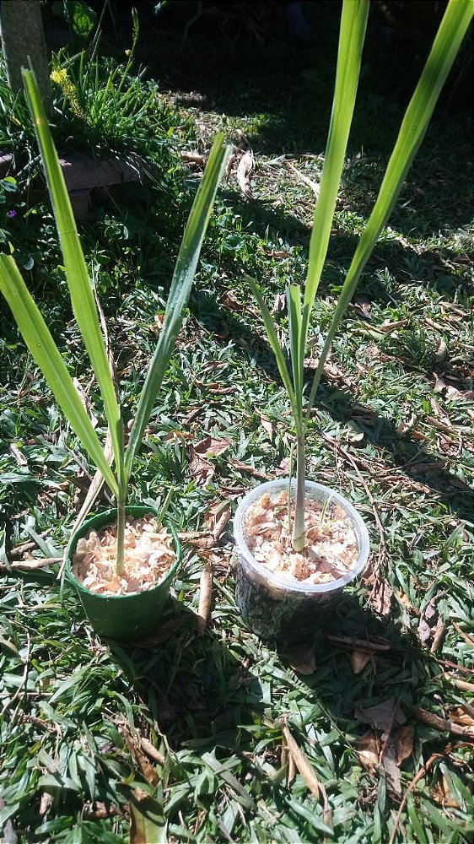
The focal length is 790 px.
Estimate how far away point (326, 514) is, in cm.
79.0
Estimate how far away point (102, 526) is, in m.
0.773
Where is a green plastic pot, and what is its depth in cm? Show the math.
Pixel: (121, 606)
Edge pixels: (108, 510), (131, 638)
Size in pixels = sqrt((131 - 108)^2 + (638 - 510)^2) = 130 px
True size: about 11.9 cm
Depth = focal length * true size / size in pixels = 790 * 11.9 / 130 = 72.3 cm
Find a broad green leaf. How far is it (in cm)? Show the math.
Pixel: (77, 269)
Edge pixels: (26, 70), (121, 485)
Size in pixels = sqrt((121 - 26)^2 + (485 - 70)^2) = 426 px
True size: about 30.9 cm
Depth = focal length * true size / size in pixels = 790 * 30.9 / 426 = 57.3 cm
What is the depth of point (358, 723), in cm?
73.4
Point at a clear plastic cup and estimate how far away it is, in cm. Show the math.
Pixel: (281, 592)
Edge pixels: (269, 638), (318, 484)
Size in pixels = sqrt((318 - 269)^2 + (638 - 484)^2) = 162 px
True size: about 15.1 cm
Depth = focal length * true size / size in pixels = 790 * 15.1 / 162 = 73.6 cm
